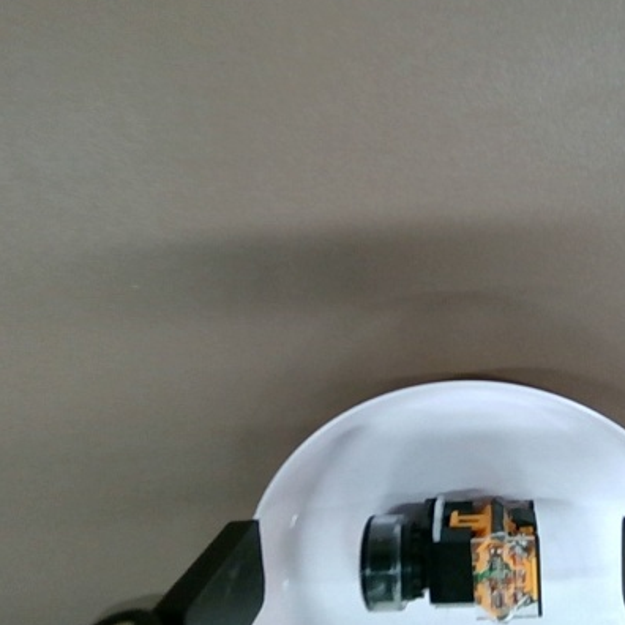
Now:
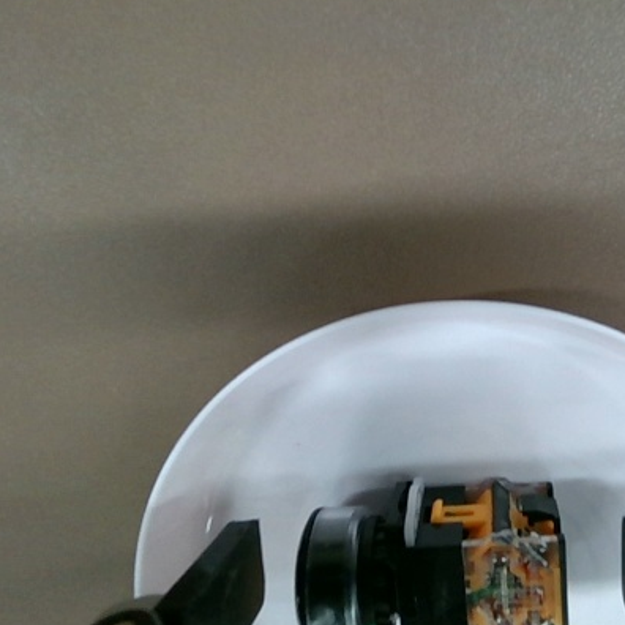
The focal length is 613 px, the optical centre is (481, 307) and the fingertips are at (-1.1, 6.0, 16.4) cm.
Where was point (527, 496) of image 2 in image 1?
[516, 509]
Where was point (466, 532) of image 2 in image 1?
[473, 533]
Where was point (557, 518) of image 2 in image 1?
[535, 524]
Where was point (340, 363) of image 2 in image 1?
[388, 417]
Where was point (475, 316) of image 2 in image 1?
[483, 389]
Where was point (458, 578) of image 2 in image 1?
[468, 564]
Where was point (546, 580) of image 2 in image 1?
[527, 566]
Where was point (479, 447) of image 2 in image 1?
[482, 475]
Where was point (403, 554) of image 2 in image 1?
[431, 547]
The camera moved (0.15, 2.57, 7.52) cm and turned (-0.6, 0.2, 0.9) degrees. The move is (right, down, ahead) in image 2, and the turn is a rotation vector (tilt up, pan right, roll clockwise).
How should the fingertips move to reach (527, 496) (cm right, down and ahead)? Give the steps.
In image 1: (516, 509)
Lens distortion: small, but the shift is too small to rely on once the turn is undone
Depth ≈ 16.4 cm
Right of the camera = (x - centre x) · depth / focal length = (527 - 481) · 16.4 / 613 = 1.2 cm
Down from the camera = (y - centre y) · depth / focal length = (496 - 307) · 16.4 / 613 = 5.1 cm
From the fingertips = (right, down, depth) - fingertips = (1.2, 5.1, 16.4) - (-1.1, 6.0, 16.4) = (2.3, -0.9, 0.0) cm
Between the fingers? maybe
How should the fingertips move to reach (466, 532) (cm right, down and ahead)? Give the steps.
In image 1: (473, 533)
Lens distortion: small
Corrected for the turn = (473, 533) rotated by (0.6, -0.2, -0.9) degrees = (474, 526)
Shift in x = 474 - 466 = 8 px, too small to triangulate
Depth ≈ 15.6 cm
Right of the camera = (x - centre x) · depth / focal length = (466 - 481) · 15.6 / 613 = -0.4 cm
Down from the camera = (y - centre y) · depth / focal length = (532 - 307) · 15.6 / 613 = 5.7 cm
From the fingertips = (right, down, depth) - fingertips = (-0.4, 5.7, 15.6) - (-1.1, 6.0, 16.4) = (0.7, -0.3, -0.8) cm
Between the fingers? yes
